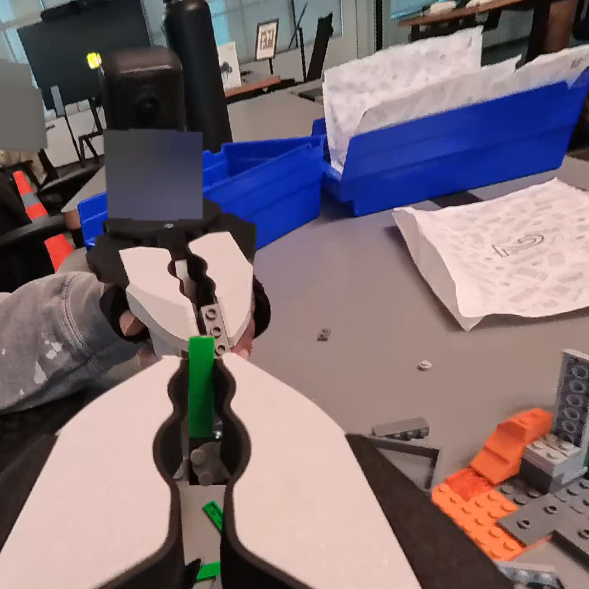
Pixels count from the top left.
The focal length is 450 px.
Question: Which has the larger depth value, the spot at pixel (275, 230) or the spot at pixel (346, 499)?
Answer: the spot at pixel (275, 230)

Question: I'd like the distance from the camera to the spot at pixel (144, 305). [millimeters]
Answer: 205 mm

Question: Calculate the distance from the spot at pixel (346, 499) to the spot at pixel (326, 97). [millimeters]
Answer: 753 mm

